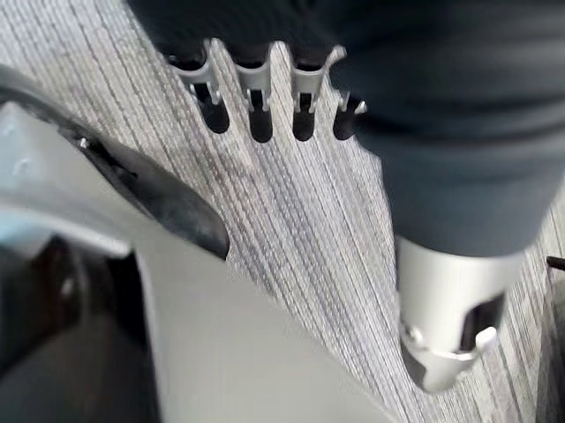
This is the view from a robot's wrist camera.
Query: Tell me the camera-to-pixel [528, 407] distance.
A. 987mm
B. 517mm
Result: B
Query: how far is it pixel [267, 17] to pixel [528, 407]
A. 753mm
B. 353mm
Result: A
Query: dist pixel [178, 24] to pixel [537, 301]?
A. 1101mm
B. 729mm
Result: B
